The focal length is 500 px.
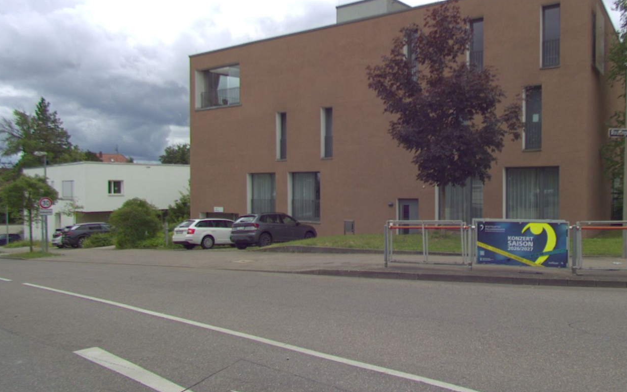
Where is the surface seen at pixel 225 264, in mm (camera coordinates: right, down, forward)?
(-2844, 2179, 16865)

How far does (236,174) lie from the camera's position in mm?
29967

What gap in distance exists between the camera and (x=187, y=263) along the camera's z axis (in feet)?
59.8

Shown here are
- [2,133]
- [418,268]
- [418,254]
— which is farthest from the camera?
[2,133]

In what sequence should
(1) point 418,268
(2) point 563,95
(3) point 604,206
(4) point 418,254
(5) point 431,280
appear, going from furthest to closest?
(3) point 604,206
(2) point 563,95
(4) point 418,254
(1) point 418,268
(5) point 431,280

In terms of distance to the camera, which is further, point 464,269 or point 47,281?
point 47,281

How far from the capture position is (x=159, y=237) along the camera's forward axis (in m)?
32.0

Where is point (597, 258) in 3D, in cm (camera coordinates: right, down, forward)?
(702, 152, 1179)

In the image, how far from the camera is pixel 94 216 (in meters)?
54.0

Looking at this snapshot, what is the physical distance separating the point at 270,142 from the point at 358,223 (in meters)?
7.18

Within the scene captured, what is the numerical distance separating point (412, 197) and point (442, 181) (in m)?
6.82

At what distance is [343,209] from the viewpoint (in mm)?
25259

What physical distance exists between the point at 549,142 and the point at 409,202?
267 inches

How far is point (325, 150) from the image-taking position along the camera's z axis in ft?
86.4

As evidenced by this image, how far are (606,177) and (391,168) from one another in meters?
9.44

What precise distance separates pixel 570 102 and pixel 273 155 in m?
15.5

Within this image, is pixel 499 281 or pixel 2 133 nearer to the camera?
pixel 499 281

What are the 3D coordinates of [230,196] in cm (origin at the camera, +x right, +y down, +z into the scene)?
(-483, 5, 3038)

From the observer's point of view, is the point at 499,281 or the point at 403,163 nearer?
the point at 499,281

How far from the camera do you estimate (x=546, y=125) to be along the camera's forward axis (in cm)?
1905

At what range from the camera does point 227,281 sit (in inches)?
471

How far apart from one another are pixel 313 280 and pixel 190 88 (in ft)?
77.9

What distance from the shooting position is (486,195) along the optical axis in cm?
2061
